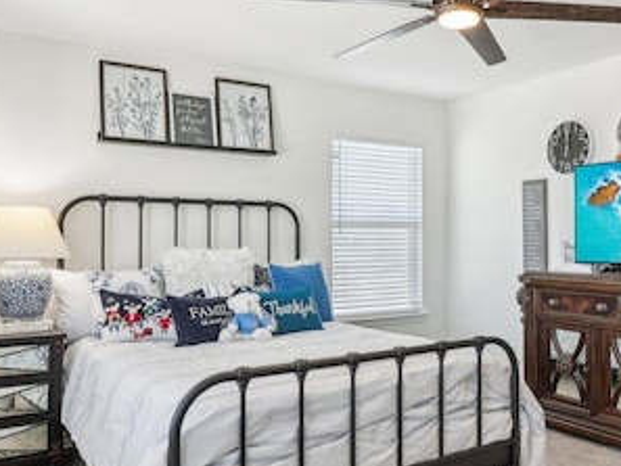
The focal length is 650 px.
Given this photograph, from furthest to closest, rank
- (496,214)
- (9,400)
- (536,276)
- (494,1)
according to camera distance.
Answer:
(496,214)
(536,276)
(9,400)
(494,1)

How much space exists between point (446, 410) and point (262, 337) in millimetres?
1188

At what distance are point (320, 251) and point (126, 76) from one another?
6.04 feet

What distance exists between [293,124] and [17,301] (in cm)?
227

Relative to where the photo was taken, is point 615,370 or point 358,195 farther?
point 358,195

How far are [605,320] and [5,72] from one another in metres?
3.83

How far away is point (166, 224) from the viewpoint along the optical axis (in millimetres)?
4504

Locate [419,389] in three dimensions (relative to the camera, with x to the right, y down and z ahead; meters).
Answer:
(0.46, 0.65, 2.63)

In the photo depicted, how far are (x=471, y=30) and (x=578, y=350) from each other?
88.8 inches

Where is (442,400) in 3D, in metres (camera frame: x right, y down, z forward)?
(0.56, 0.70, 2.66)

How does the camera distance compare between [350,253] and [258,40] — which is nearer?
[258,40]

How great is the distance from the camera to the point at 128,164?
4406mm

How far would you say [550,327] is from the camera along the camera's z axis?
4.03 metres

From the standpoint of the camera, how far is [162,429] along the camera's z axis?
2200 mm

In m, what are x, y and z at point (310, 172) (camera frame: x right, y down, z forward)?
(0.02, -0.46, 5.04)

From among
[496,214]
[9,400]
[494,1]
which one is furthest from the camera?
[496,214]

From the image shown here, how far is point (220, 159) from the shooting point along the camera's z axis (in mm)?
4709

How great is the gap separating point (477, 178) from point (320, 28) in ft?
7.11

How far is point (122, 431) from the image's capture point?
2.59 m

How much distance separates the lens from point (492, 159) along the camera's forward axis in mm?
5152

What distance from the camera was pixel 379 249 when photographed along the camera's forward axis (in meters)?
5.35

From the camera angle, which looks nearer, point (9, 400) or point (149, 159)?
point (9, 400)

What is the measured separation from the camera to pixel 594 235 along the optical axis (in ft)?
13.2
